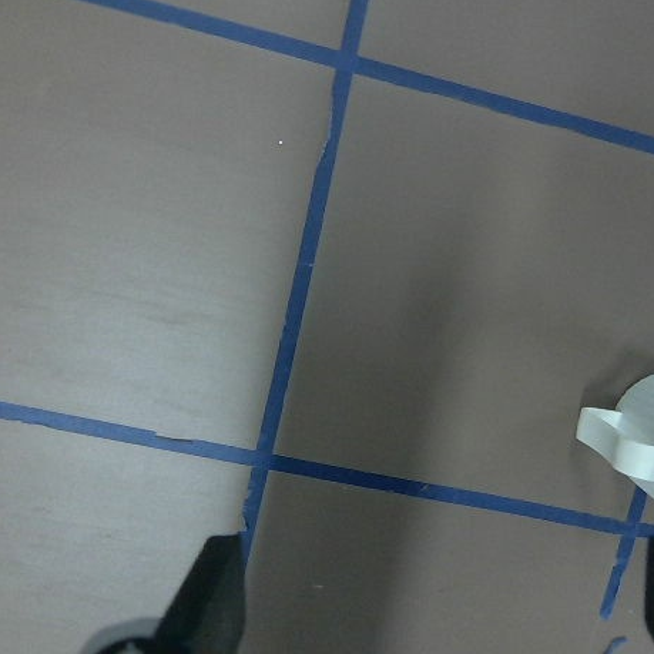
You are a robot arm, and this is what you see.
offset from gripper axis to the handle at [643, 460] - 114 mm to the right and 35 mm down
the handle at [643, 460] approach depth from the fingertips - 169 mm
